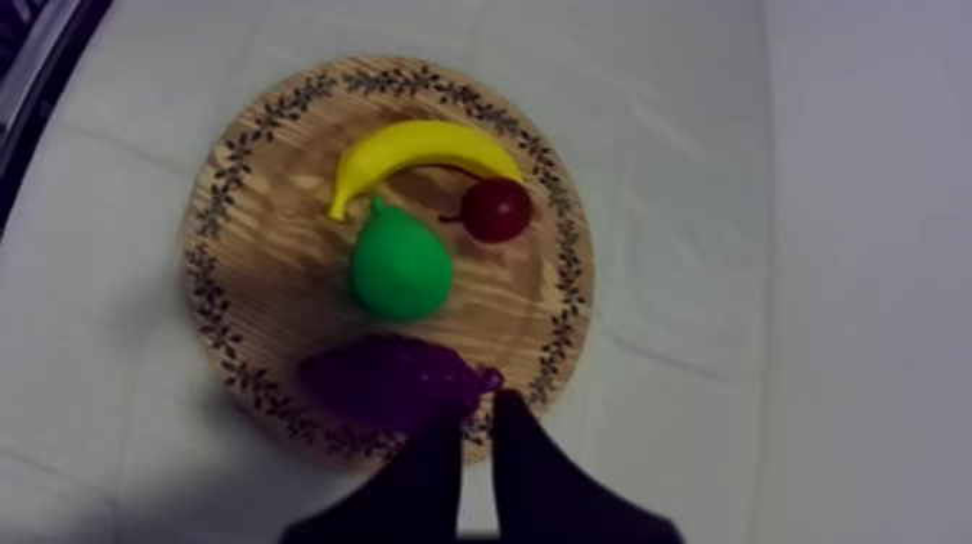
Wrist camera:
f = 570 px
The pear @ (399, 259) — how wide is it in reality? -> about 6.4 cm
What's the distance from my viewpoint to the pear @ (399, 259)? -> about 33.7 cm
